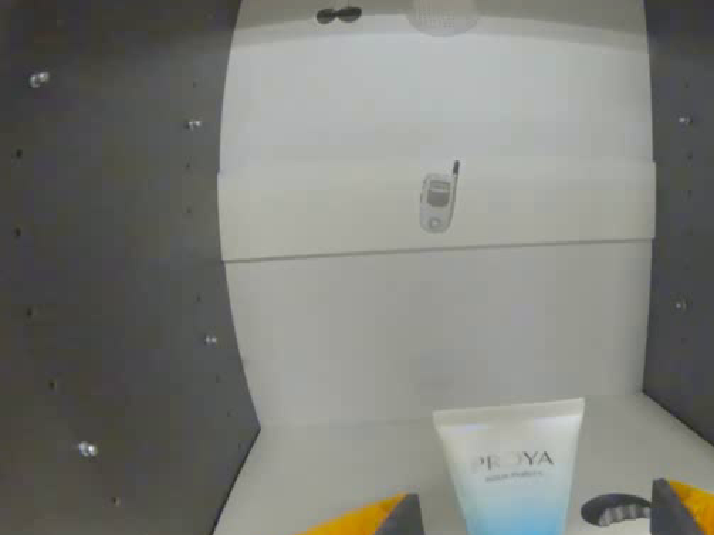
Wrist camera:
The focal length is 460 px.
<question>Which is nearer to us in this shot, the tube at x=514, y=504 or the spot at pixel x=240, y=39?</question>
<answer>the tube at x=514, y=504</answer>
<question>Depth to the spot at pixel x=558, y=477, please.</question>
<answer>about 0.14 m</answer>
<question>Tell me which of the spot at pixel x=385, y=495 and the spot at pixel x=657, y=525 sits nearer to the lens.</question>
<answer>the spot at pixel x=657, y=525</answer>
